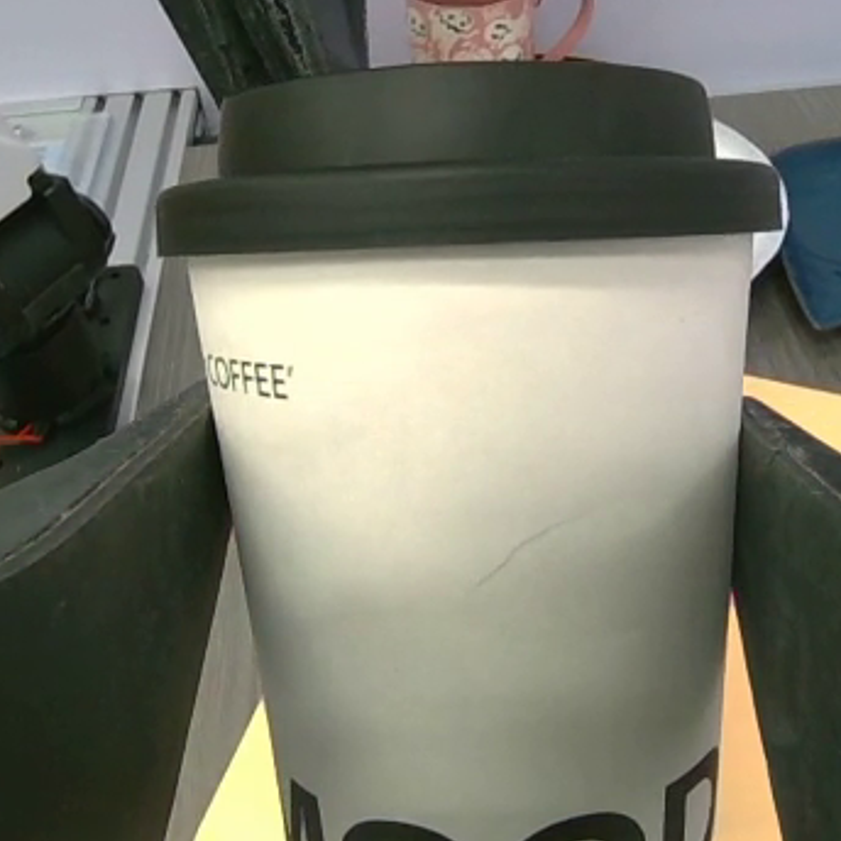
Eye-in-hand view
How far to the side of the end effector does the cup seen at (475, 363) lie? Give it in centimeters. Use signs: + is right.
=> 0.1
